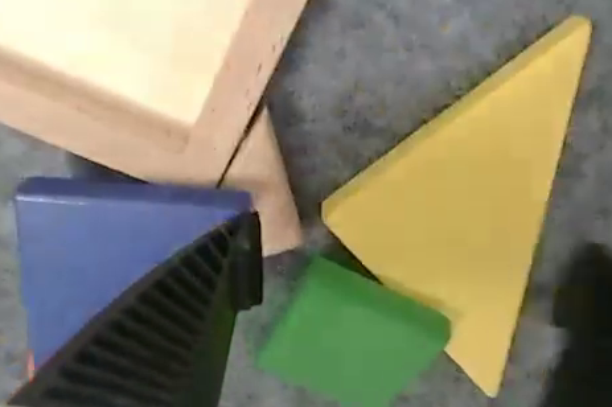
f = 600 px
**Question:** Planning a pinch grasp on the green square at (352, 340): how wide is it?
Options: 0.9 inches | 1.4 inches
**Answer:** 1.4 inches

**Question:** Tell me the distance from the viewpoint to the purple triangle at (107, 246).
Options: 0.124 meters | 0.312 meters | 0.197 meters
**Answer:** 0.124 meters

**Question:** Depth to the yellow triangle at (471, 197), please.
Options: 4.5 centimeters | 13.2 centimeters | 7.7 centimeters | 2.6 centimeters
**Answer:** 13.2 centimeters

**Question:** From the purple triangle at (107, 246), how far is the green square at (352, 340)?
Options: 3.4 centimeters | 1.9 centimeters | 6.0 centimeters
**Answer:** 6.0 centimeters

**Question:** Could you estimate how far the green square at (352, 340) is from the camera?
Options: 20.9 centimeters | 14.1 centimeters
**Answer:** 14.1 centimeters

